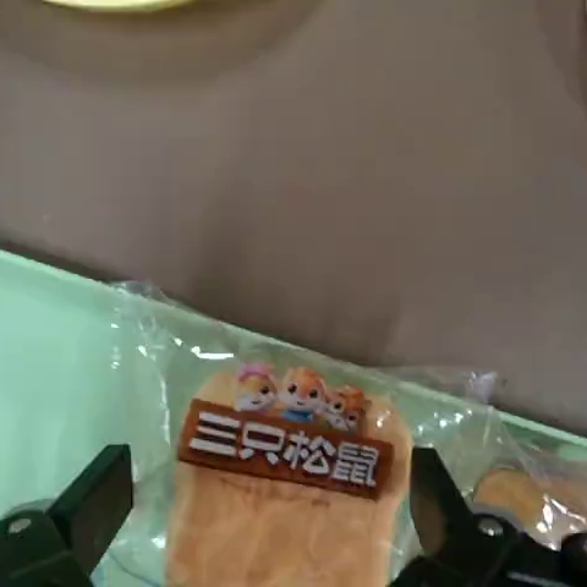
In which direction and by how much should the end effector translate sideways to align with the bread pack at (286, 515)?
right 0.4 cm
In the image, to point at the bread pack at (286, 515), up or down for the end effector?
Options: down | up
down
